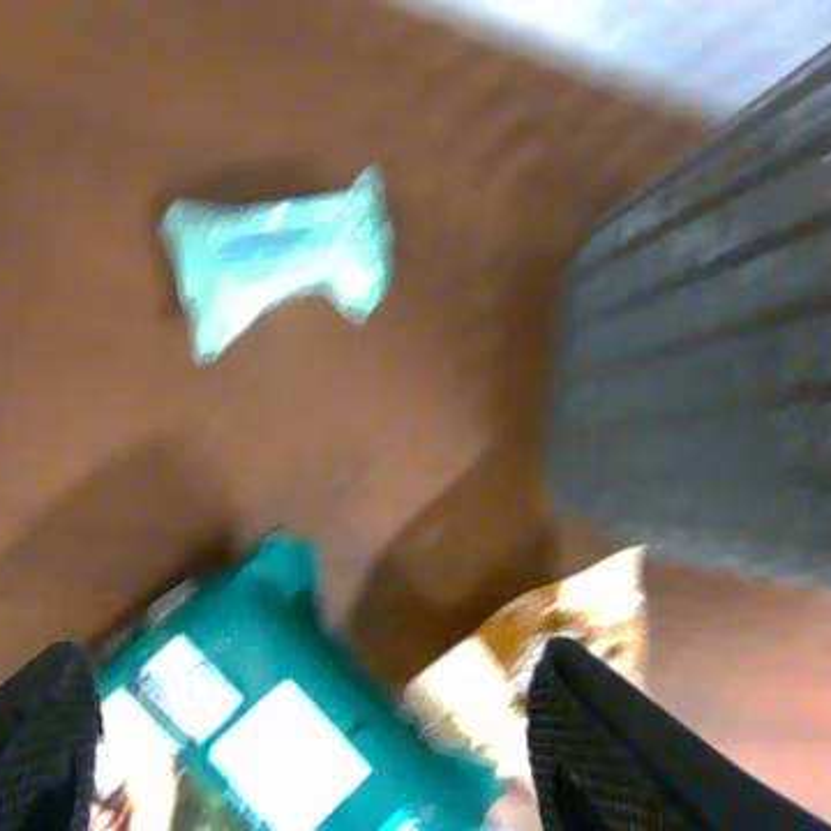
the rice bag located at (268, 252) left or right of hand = left
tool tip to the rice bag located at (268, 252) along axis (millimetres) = 352
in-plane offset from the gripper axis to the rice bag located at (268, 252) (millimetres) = 37 to the left, then 32 down
